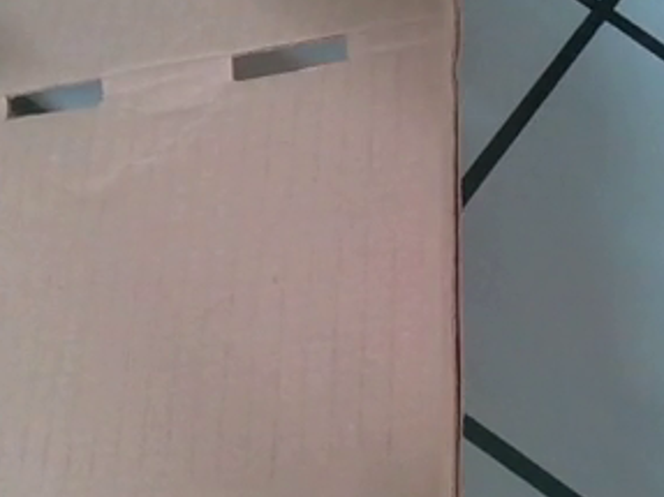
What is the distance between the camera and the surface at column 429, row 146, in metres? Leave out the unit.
0.147

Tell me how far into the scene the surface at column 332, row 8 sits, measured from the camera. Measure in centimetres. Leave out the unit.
16.6

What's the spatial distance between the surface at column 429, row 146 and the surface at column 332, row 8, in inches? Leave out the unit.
1.4

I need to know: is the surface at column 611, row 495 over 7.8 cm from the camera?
yes

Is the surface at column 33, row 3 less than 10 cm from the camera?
no

